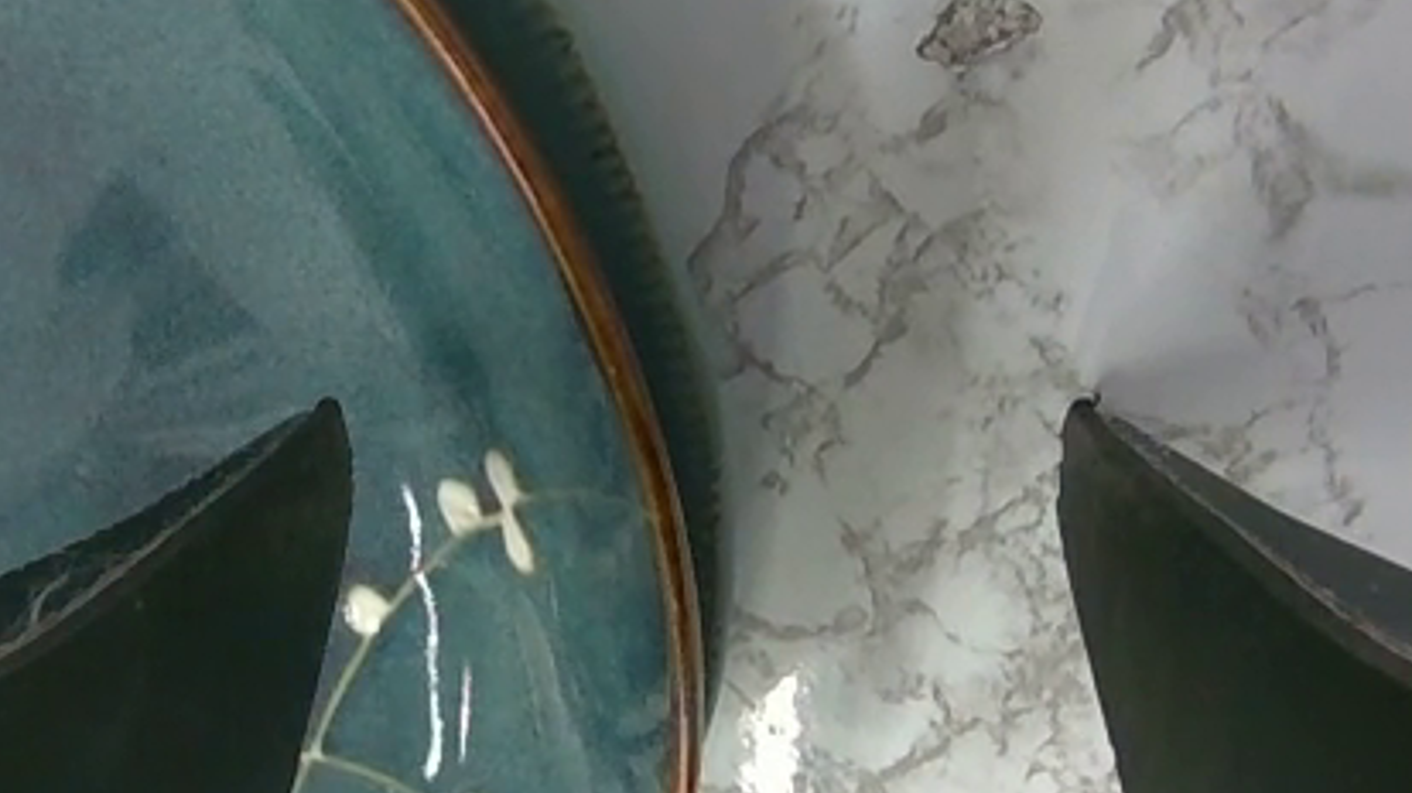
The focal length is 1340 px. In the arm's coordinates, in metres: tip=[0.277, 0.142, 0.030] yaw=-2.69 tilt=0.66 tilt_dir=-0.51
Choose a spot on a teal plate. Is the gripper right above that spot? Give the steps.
Teal plate: at (76, 145)
Going straight down, the gripper lands at: (701, 446)
Offset right in the picture ≈ -0.090 m
Offset up in the picture ≈ 0.026 m
Picture right, in the arm's axes = (cos(yaw), sin(yaw)) = (cos(-2.69), sin(-2.69)) = (-0.900, -0.436)
Picture up, in the arm's axes = (-sin(yaw), cos(yaw)) = (0.436, -0.900)
Move = offset right × picture right + offset up × picture up = -0.090 × (-0.900, -0.436) + 0.026 × (0.436, -0.900) = (0.092, 0.016) m
New position = tip + move = (0.277, 0.142) + (0.092, 0.016) = (0.369, 0.158) m
Distance to move = √(0.092² + 0.016²) = 0.093 m
Lined up (within 0.02 m)? 0.093 ≥ 0.02, so no
